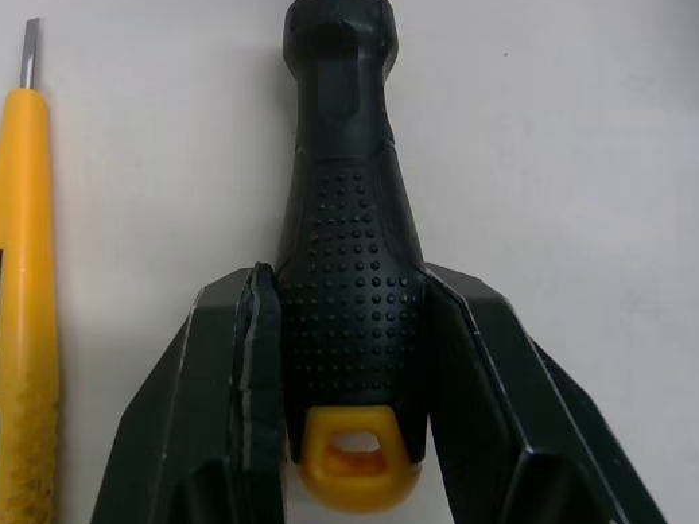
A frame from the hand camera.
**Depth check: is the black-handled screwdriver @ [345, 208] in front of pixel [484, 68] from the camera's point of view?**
Yes.

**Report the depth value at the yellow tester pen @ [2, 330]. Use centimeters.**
Approximately 9.9 centimeters.

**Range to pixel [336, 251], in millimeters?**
It's 83 millimeters away.

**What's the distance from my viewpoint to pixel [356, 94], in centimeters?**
Its depth is about 9.4 centimeters.

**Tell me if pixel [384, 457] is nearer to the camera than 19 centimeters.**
Yes.

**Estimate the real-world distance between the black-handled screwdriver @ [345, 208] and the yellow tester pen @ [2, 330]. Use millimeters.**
About 72 millimeters apart.

